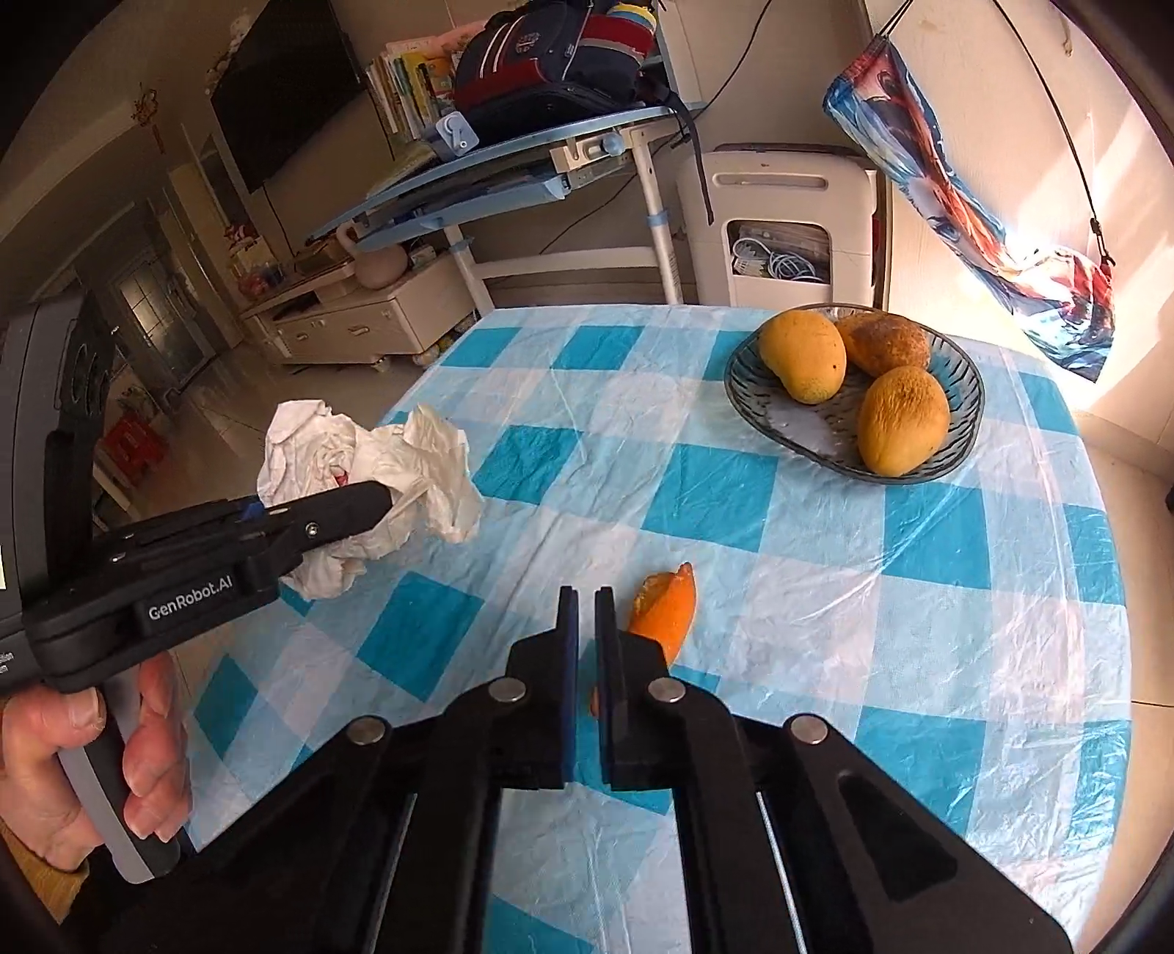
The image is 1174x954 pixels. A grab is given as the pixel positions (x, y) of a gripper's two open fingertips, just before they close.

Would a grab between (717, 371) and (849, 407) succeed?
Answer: Yes

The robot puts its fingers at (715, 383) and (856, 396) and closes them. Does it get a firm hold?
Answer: Yes

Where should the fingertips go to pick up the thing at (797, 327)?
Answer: [[717, 368], [858, 390]]

